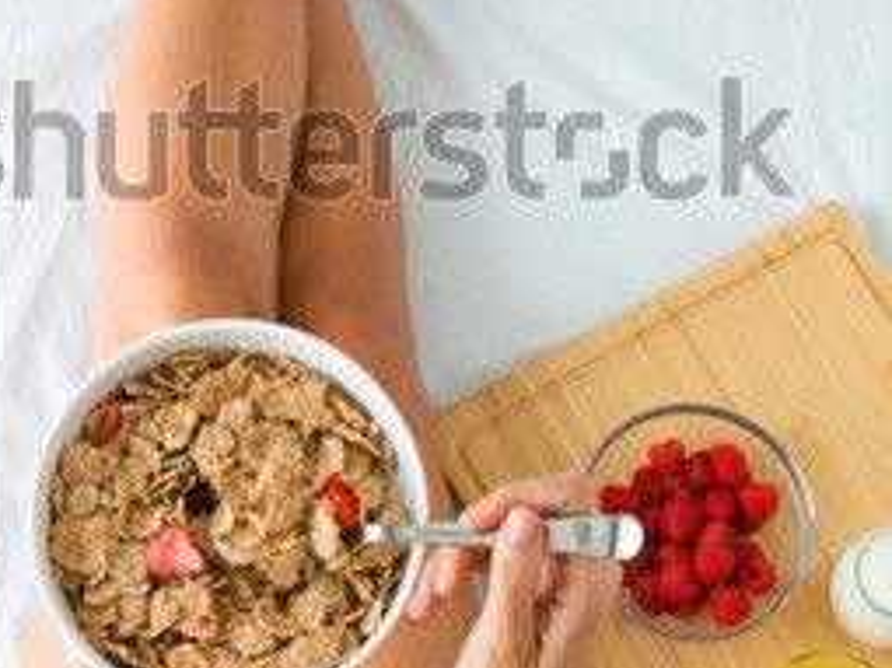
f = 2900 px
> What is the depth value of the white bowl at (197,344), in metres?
1.244 m
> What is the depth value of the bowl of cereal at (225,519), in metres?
1.207 m
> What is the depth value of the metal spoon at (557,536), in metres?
1.231 m
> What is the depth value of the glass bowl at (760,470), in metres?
1.528 m
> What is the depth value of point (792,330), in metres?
1.559 m
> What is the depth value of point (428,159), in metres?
1.641 m
